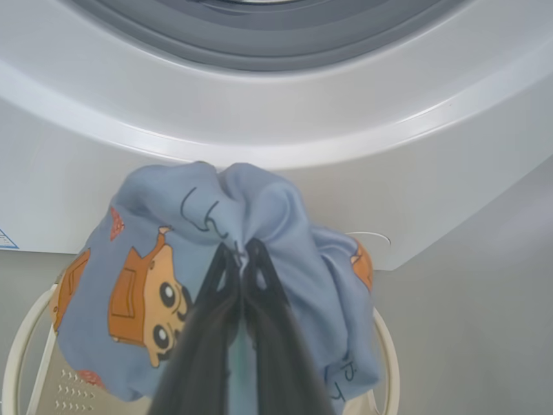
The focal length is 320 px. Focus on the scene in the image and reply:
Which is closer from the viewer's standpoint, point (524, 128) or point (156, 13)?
point (156, 13)

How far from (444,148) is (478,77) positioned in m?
0.06

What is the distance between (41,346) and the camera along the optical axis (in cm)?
25.0

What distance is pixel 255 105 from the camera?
23.4 centimetres

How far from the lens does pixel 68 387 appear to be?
268mm

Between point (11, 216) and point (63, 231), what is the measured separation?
0.05 meters

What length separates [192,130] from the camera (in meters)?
0.24

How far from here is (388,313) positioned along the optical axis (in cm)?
46.1

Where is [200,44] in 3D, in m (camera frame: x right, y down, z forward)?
(-0.048, -0.104, 0.191)

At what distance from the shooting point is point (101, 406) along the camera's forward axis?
0.31 meters

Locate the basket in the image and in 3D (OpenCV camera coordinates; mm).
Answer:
[72, 396], at (-186, 174, 274)

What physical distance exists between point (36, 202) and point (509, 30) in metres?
0.40

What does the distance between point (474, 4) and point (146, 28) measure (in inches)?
7.83

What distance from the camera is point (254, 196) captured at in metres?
0.10

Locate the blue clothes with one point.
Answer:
(198, 223)

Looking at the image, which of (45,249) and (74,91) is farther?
(45,249)

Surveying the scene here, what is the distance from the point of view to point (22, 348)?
0.21 m

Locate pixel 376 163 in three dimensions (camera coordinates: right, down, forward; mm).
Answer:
(85, -38, 273)

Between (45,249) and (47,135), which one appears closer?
(47,135)
